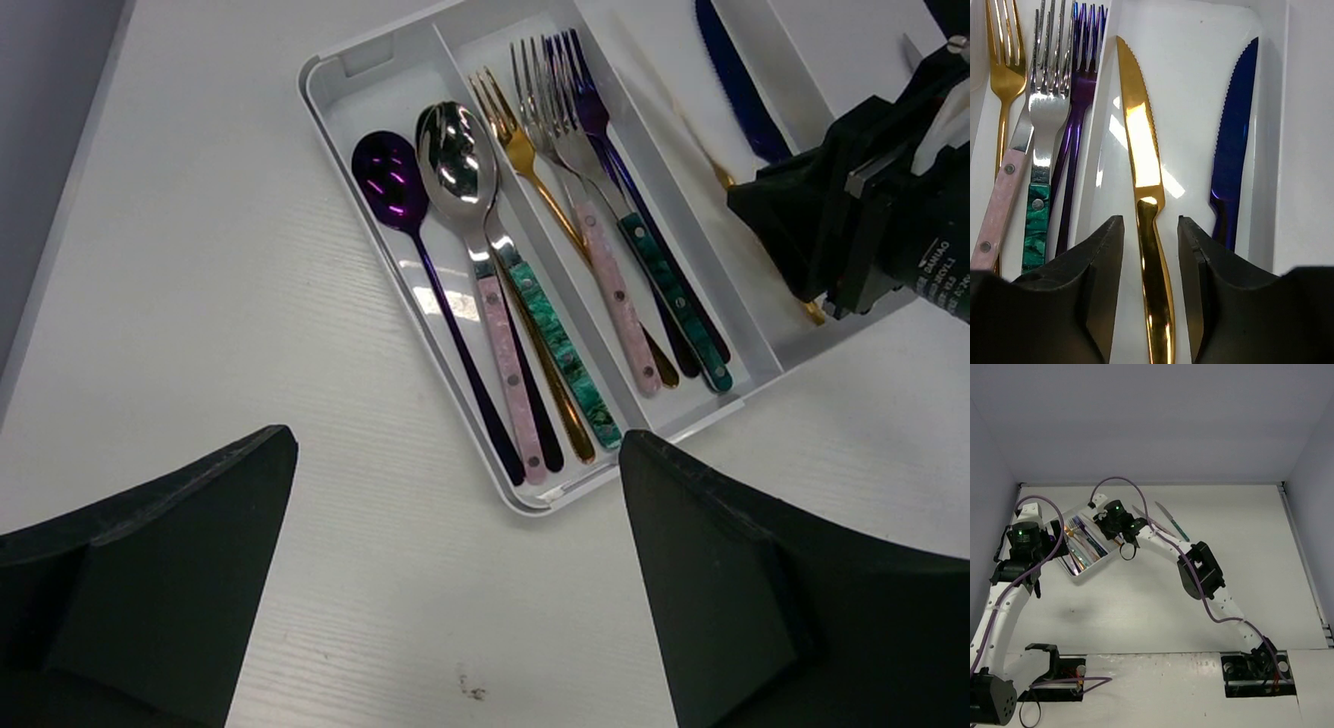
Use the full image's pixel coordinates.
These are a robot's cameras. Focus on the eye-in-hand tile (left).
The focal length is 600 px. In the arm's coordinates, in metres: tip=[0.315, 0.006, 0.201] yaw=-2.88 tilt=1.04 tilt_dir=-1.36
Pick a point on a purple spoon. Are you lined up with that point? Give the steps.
Purple spoon: at (391, 173)
Spot straight below the gripper: (440, 453)
Gap right in the image ≈ -0.029 m
Gap up in the image ≈ 0.150 m
Image right, in the arm's axes = (cos(yaw), sin(yaw)) = (cos(-2.88), sin(-2.88)) = (-0.966, -0.259)
Image up, in the arm's axes = (-sin(yaw), cos(yaw)) = (0.259, -0.966)
Move = gap right × image right + gap up × image up = -0.029 × (-0.966, -0.259) + 0.150 × (0.259, -0.966) = (0.067, -0.137) m
Goal = tip + move = (0.315, 0.006) + (0.067, -0.137) = (0.382, -0.131) m
Length of the move = √(0.067² + (-0.137)²) = 0.153 m
Lined up (within 0.02 m)? 0.153 ≥ 0.02, so no
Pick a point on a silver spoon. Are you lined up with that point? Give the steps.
Silver spoon: at (459, 152)
Spot straight below the gripper: (440, 453)
Gap right in the image ≈ 0.007 m
Gap up in the image ≈ 0.160 m
Image right, in the arm's axes = (cos(yaw), sin(yaw)) = (cos(-2.88), sin(-2.88)) = (-0.966, -0.259)
Image up, in the arm's axes = (-sin(yaw), cos(yaw)) = (0.259, -0.966)
Move = gap right × image right + gap up × image up = 0.007 × (-0.966, -0.259) + 0.160 × (0.259, -0.966) = (0.035, -0.156) m
Goal = tip + move = (0.315, 0.006) + (0.035, -0.156) = (0.350, -0.150) m
Length of the move = √(0.035² + (-0.156)²) = 0.160 m
Lined up (within 0.02 m)? 0.160 ≥ 0.02, so no
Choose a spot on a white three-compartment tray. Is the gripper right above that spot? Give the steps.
White three-compartment tray: at (326, 92)
Spot straight below the gripper: (440, 453)
Gap right in the image ≈ -0.067 m
Gap up in the image ≈ 0.201 m
Image right, in the arm's axes = (cos(yaw), sin(yaw)) = (cos(-2.88), sin(-2.88)) = (-0.966, -0.259)
Image up, in the arm's axes = (-sin(yaw), cos(yaw)) = (0.259, -0.966)
Move = gap right × image right + gap up × image up = -0.067 × (-0.966, -0.259) + 0.201 × (0.259, -0.966) = (0.117, -0.177) m
Goal = tip + move = (0.315, 0.006) + (0.117, -0.177) = (0.432, -0.171) m
Length of the move = √(0.117² + (-0.177)²) = 0.212 m
Lined up (within 0.02 m)? 0.212 ≥ 0.02, so no
